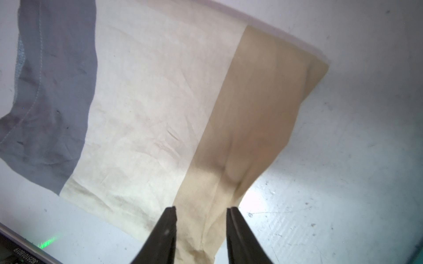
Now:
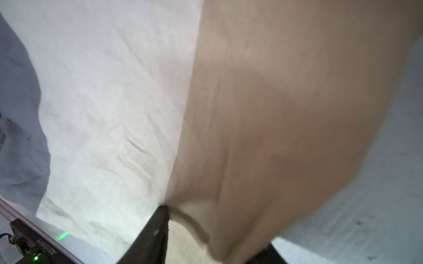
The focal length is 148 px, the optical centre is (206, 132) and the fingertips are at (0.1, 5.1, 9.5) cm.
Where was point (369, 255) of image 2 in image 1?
[312, 223]
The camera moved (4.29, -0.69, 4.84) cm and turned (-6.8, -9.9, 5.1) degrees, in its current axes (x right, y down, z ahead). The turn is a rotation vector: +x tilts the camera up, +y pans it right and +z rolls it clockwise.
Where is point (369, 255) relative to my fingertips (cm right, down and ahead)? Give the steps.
Match in image 1: (312, 223)
Lens distortion: small
Without the rotation = (312, 223) rotated by (6.8, 9.9, -5.1) degrees = (356, 201)
Shift in y = 201 - 255 = -54 px
Pixels from centre = 201 - 132 = 69 px
Depth = (focal length × move down - pixels from centre × move ahead) / shift = (148 × (-0.69) - 69 × 4.84) / (-54) = (-102.12 - 333.96) / (-54) = -436.08 / (-54) = 8.1 cm
Right of the camera ≈ 8.9 cm
Down from the camera ≈ 6.3 cm
Offset = (right, down, depth) - fingertips = (8.9, 6.3, 8.1) - (0.1, 5.1, 9.5) = (8.8, 1.2, -1.4) cm
If I closed now, would that point be between the fingertips? no
